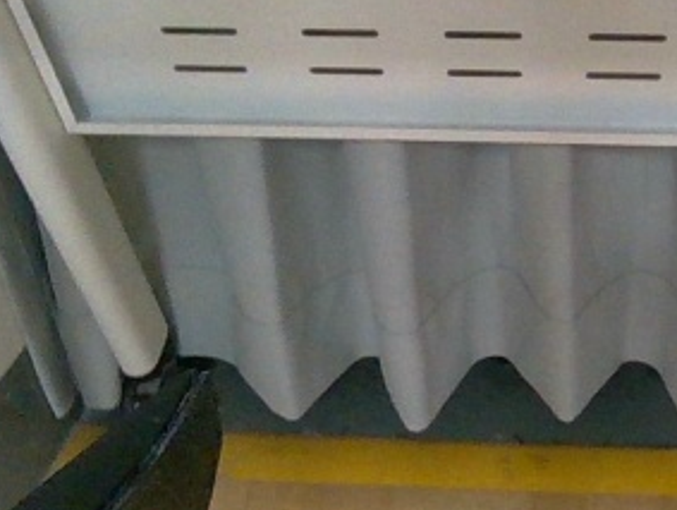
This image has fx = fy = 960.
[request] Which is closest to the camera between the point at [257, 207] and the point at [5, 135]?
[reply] point at [5, 135]
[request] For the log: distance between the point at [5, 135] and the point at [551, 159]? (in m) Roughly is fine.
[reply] 0.36
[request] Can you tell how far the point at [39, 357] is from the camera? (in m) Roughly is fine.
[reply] 0.84
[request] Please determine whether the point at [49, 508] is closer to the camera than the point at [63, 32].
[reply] yes
